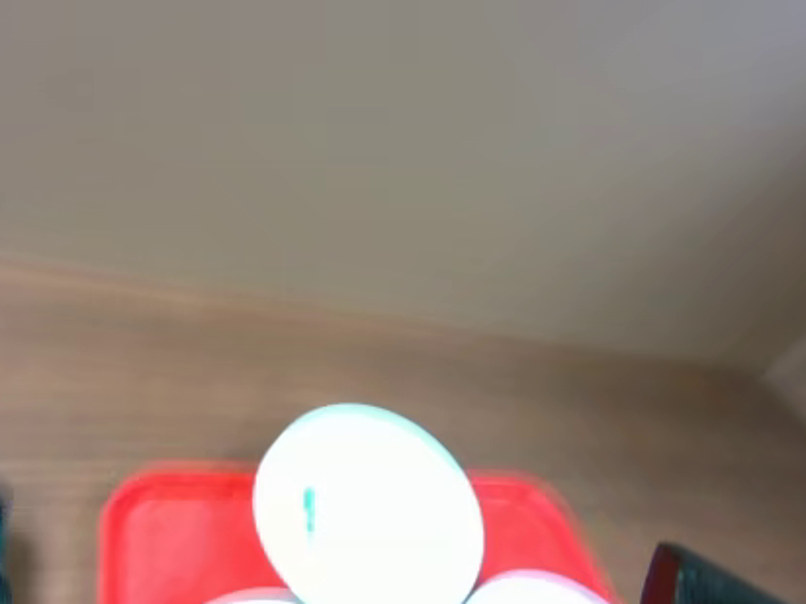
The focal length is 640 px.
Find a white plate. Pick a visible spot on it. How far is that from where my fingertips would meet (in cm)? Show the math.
Where the fingertips would meet: pixel (320, 578), depth ~ 9.5 cm
White plate: pixel (368, 517), depth ~ 51.4 cm
Ahead = object depth - fingertip depth = 51.4 - 9.5 = 41.9 cm
Right of the fingertips ~ 3.4 cm
Down from the fingertips ~ 9.8 cm
Straight-line distance = sqrt(ahead**2 + right**2 + down**2) = sqrt(41.9**2 + 3.4**2 + 9.8**2) = 43.2 cm
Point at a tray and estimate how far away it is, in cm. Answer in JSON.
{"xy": [180, 548], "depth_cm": 44.9}
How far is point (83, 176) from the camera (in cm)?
56.6
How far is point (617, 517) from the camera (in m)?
0.625
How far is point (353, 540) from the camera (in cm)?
49.1
